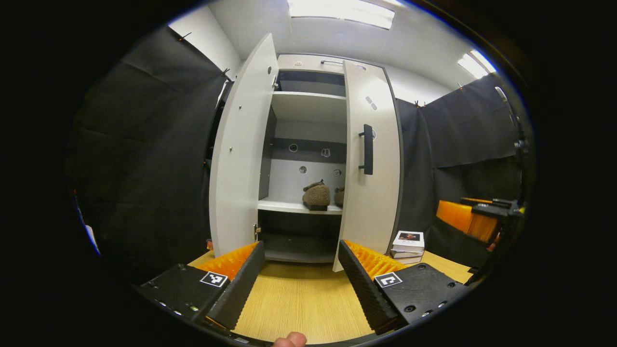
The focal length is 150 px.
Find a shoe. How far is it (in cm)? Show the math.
Position in the image: (315, 198)
Edges: (303, 194), (329, 194)
Span in pixels = 329 - 303 = 26 px
Physical span ≈ 7.7 cm
Distance = focal length × physical span / span in pixels = 150 × 7.7 / 26 = 44.4 cm
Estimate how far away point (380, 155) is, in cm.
38.8
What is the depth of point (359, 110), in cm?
36.3
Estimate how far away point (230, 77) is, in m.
0.96
